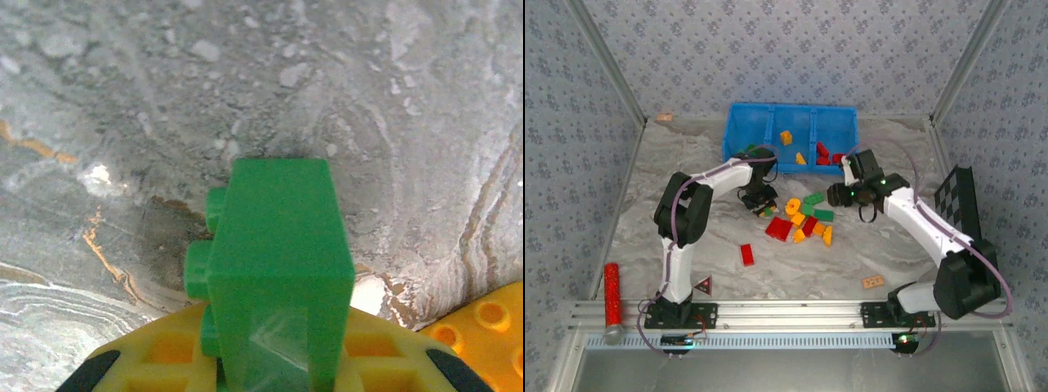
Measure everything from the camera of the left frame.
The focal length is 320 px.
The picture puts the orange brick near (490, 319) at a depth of 10.1 cm.
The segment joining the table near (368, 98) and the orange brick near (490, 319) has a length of 8.6 cm.
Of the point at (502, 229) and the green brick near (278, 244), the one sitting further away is the point at (502, 229).
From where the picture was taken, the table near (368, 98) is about 6.3 cm away.
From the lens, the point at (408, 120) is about 6.7 cm away.
